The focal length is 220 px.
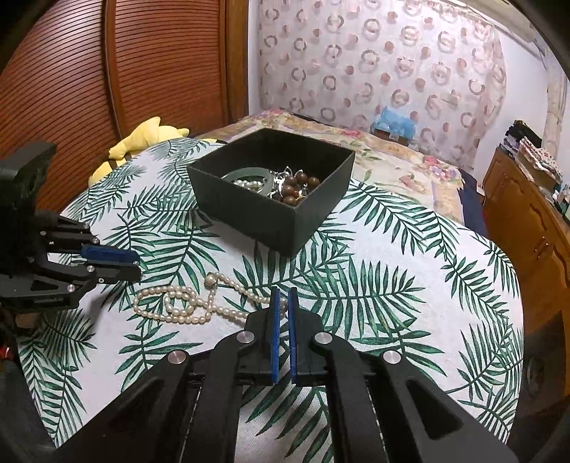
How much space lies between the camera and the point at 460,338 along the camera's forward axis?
129 mm

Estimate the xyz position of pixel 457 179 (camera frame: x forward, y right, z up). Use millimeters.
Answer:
(902, 965, 340)

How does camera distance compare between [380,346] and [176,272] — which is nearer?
[380,346]

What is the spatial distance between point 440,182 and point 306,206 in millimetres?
1102

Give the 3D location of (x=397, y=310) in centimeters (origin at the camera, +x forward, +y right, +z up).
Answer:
(15.4, 9.2, -5.6)

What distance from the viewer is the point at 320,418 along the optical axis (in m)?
0.103

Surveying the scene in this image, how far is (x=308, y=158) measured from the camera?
9.83 inches

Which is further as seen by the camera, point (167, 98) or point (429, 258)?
point (167, 98)

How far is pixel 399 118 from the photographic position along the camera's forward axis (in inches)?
58.33

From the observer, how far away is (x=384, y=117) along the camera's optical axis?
1.546m

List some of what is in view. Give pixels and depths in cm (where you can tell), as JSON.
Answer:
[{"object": "yellow plush toy", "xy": [143, 142], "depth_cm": 55.7}, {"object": "floral cover", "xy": [392, 167], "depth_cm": 92.2}, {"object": "pearl necklace", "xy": [192, 306]}]

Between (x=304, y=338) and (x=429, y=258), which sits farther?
(x=429, y=258)

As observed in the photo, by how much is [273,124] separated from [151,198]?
1.160 metres

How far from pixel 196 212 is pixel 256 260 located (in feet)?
0.325

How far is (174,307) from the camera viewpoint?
15.5 centimetres

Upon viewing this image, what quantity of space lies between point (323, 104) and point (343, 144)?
1.030 m

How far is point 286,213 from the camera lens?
0.153 metres

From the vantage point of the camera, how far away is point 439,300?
0.156 metres
